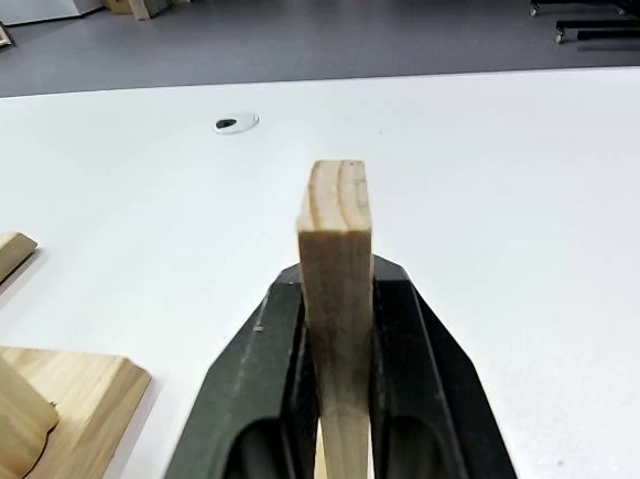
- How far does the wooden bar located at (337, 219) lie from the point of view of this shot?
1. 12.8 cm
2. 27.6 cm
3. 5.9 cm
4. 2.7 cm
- 3
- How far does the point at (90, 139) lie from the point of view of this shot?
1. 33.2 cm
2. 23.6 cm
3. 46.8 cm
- 3
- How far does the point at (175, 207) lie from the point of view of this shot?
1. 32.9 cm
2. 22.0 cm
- 1
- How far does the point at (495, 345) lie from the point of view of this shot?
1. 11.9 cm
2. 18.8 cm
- 2
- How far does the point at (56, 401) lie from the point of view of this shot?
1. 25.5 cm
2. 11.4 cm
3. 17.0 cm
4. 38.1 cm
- 3
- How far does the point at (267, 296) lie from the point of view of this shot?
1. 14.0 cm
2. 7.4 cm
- 2
